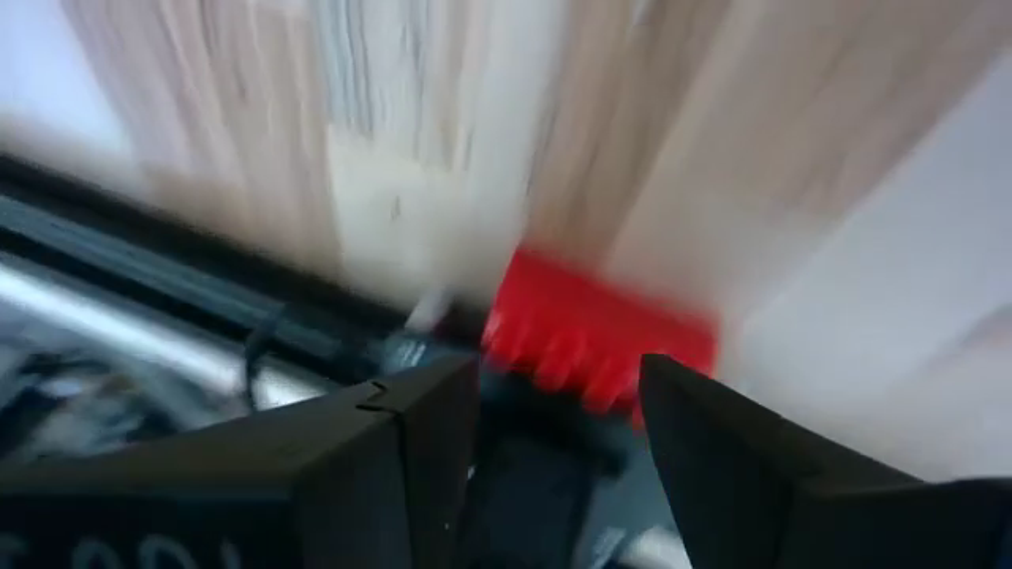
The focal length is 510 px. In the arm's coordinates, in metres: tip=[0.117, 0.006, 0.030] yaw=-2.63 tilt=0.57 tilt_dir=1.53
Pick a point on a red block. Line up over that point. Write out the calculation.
Red block: pixel (593, 335)
Where the gripper would land: (603, 241)
Offset right in the picture ≈ 0.004 m
Offset up in the picture ≈ -0.016 m
Picture right, in the arm's axes = (cos(yaw), sin(yaw)) = (cos(-2.63), sin(-2.63)) = (-0.872, -0.490)
Picture up, in the arm's axes = (-sin(yaw), cos(yaw)) = (0.490, -0.872)
Move = offset right × picture right + offset up × picture up = 0.004 × (-0.872, -0.490) + (-0.016) × (0.490, -0.872) = (-0.011, 0.012) m
Target = tip + move = (0.117, 0.006) + (-0.011, 0.012) = (0.106, 0.018) m
Length of the move = √((-0.011)² + 0.012²) = 0.016 m
Lined up to begin with (within 0.02 m)? 0.016 < 0.02, so yes
